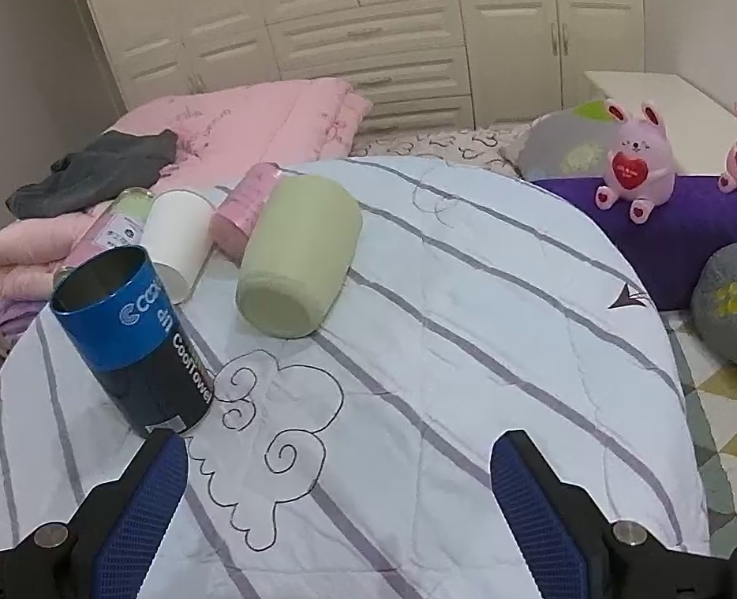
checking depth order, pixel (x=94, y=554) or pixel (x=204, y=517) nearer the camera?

pixel (x=94, y=554)

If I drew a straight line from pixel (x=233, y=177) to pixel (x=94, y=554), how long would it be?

about 104.2cm

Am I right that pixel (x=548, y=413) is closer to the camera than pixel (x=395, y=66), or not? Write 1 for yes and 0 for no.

1

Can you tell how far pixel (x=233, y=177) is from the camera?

about 102.5cm

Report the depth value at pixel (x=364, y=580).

about 19.7cm

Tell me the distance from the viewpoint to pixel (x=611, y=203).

about 62.4cm

